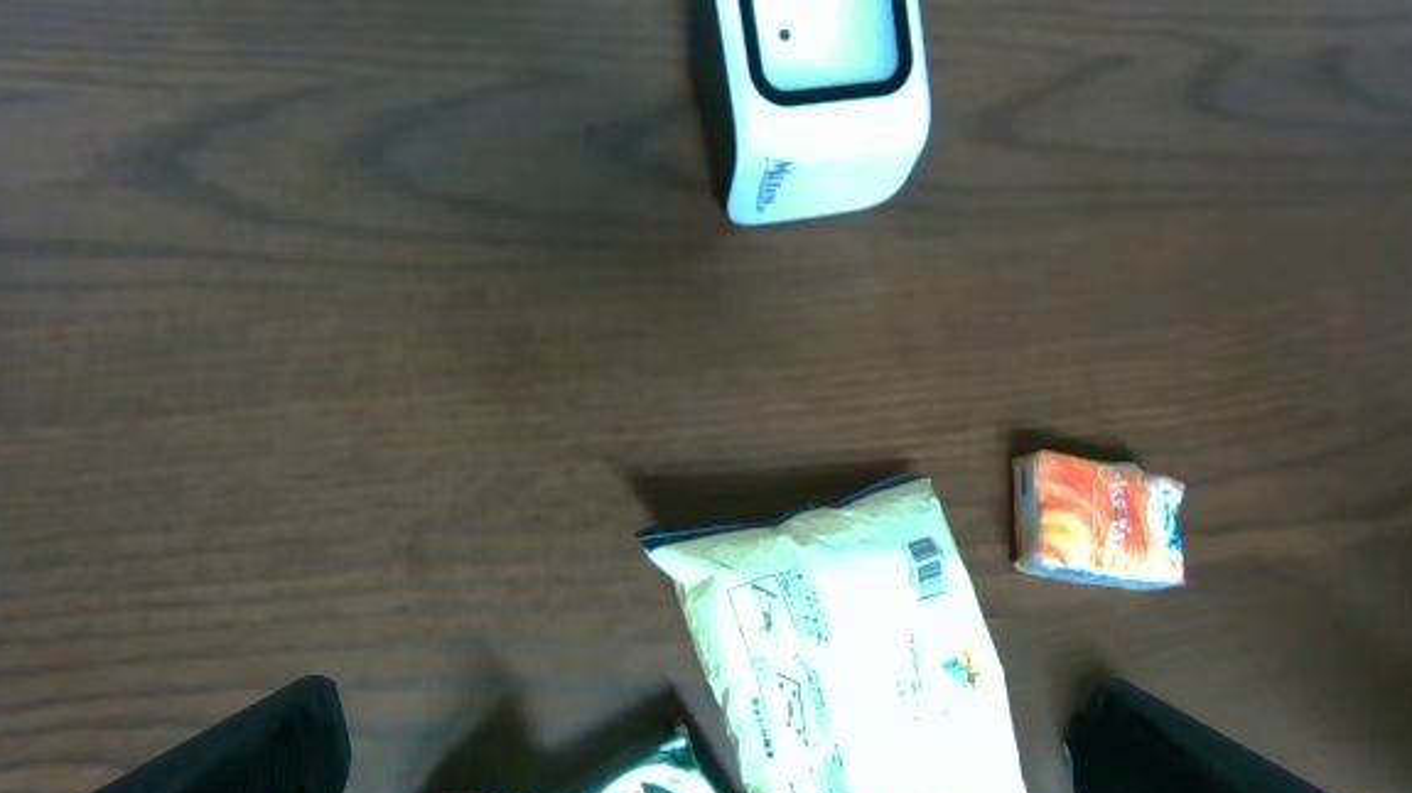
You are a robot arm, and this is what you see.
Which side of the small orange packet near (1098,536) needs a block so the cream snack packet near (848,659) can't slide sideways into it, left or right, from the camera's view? left
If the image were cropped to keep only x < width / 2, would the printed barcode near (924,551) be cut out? yes
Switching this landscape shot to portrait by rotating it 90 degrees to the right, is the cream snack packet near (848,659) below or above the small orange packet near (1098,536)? above
